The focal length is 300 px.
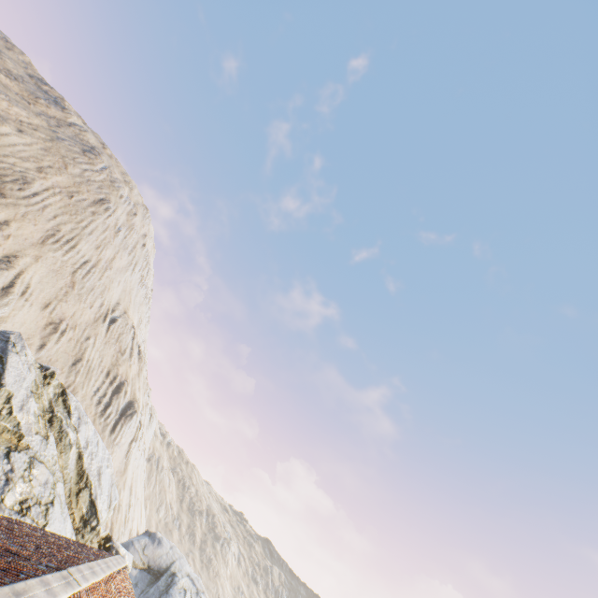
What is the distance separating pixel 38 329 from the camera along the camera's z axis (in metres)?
32.7

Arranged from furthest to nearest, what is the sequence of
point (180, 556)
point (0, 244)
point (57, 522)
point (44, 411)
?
point (0, 244) > point (180, 556) > point (44, 411) > point (57, 522)

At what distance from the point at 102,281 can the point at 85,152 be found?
2660cm

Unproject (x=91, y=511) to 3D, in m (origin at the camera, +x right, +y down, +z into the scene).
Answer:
(-10.95, 11.19, 15.74)

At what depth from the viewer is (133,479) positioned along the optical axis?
41.2 m

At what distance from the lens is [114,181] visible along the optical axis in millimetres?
61969

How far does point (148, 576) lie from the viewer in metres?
19.1

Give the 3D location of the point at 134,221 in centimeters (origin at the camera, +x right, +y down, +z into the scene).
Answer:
(-3668, -1714, 6650)

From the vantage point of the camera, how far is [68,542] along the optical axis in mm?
9961

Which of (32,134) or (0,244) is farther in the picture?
(32,134)

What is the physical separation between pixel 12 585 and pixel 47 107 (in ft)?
247

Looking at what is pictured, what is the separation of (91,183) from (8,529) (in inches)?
2364

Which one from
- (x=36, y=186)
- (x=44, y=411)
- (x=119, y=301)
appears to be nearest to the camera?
(x=44, y=411)

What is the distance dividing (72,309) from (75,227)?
13.5 metres

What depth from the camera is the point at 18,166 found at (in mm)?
37094

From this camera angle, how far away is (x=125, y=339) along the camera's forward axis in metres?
51.4

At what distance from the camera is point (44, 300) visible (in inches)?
1374

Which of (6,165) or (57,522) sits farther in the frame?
(6,165)

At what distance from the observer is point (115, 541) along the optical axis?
54.1ft

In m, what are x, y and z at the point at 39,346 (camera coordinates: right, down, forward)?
(-27.80, 5.06, 32.06)

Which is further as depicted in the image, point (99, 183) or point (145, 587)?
point (99, 183)

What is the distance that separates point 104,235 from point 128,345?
19.5 m

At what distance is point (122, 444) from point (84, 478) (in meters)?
28.0
